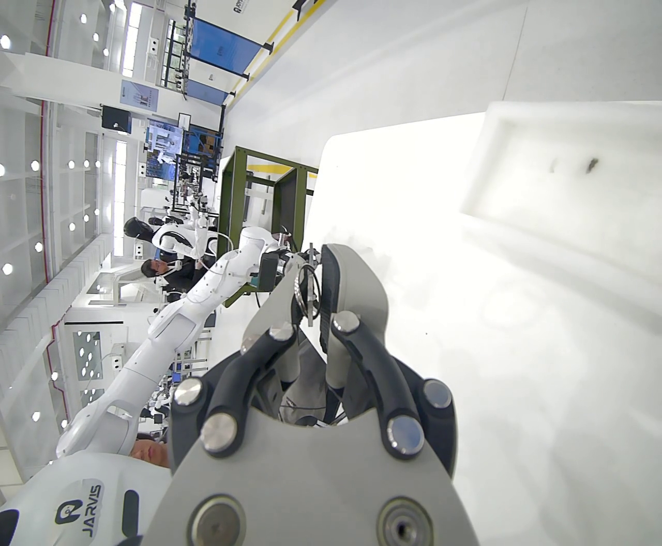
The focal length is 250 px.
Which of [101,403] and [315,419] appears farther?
[315,419]

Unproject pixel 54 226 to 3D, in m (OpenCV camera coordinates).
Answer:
(-4.937, -0.698, 4.275)

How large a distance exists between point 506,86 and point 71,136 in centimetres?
689.4

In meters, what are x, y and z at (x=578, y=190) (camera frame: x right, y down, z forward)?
(0.278, -0.080, 0.243)

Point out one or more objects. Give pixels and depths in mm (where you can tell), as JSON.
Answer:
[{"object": "shallow white foam tray", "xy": [570, 154], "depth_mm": 250}, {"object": "small flat metal key", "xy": [310, 296]}]

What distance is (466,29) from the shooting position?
1.00 m

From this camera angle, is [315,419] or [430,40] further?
[430,40]

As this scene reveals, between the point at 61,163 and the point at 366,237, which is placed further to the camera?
the point at 61,163

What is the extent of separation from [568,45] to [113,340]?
23.849 ft

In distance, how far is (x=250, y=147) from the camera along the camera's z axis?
3.89m

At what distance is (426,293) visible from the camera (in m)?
0.42

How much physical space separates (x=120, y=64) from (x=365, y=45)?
19.477 feet

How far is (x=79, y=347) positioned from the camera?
480.2 centimetres

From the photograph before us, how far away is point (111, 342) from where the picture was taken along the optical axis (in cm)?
510.0

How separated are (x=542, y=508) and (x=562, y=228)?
1.072 ft

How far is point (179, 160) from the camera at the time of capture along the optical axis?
17.435 ft

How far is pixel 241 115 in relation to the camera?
4.74 m

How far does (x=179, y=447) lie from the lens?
5.9 centimetres
